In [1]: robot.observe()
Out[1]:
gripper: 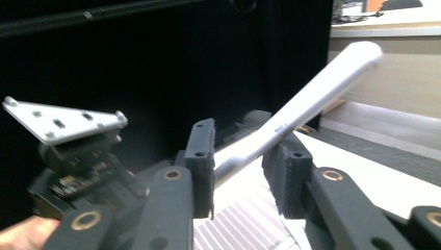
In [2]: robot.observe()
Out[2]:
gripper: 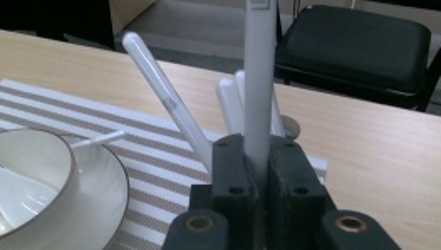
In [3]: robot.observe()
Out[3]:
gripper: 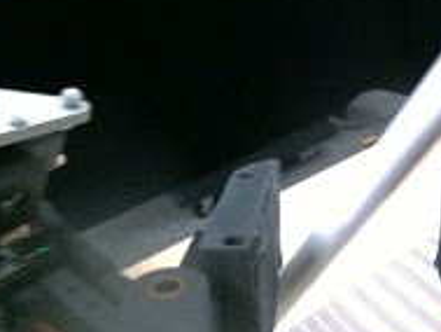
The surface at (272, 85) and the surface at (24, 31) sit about 26.4 in from each other.
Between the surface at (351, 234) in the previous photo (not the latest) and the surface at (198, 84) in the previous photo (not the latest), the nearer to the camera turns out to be the surface at (351, 234) in the previous photo (not the latest).
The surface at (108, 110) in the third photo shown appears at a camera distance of 51.8 in.
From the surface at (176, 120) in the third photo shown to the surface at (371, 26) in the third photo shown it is 28.1 in.
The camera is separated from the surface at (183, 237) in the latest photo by 63.0 in.
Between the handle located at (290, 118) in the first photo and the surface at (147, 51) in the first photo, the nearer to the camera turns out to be the handle located at (290, 118) in the first photo.
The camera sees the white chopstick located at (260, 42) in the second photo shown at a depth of 3.4 in.
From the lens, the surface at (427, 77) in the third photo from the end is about 46.6 in away.
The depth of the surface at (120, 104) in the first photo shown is 46.6 in.
